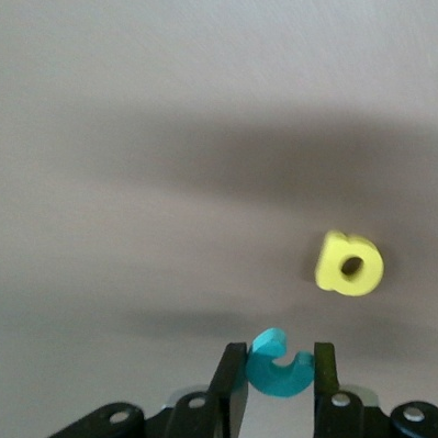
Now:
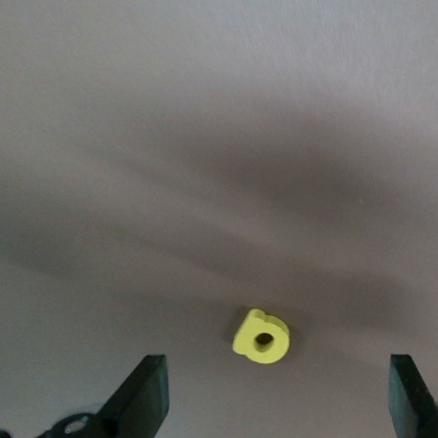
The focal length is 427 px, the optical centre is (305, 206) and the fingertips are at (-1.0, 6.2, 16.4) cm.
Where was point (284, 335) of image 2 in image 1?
[375, 254]
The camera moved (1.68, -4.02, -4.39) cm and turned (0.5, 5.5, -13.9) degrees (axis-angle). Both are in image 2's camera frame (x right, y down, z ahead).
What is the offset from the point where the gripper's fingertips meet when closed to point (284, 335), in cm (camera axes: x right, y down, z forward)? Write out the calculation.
Same point in image 1: (375, 254)
Lens distortion: small
With the camera's turn undone = (375, 254) rotated by (-0.5, -5.5, 13.9) degrees = (320, 268)
Disparity in y = 268 - 335 = -67 px
Pixels from centre = 268 - 206 = 62 px
Depth = (focal length * move down - pixels from centre * move ahead) / disparity = (427 * (-4.02) - 62 * (-4.39)) / (-67) = (-1716.54 - (-272.18)) / (-67) = -1444.36 / (-67) = 21.6 cm
Right of the camera = (x - centre x) * depth / focal length = (284 - 305) * 21.6 / 427 = -1.1 cm
Down from the camera = (y - centre y) * depth / focal length = (335 - 206) * 21.6 / 427 = 6.5 cm
Offset = (right, down, depth) - fingertips = (-1.1, 6.5, 21.6) - (-1.0, 6.2, 16.4) = (-0.1, 0.3, 5.2) cm
Between the fingers? no
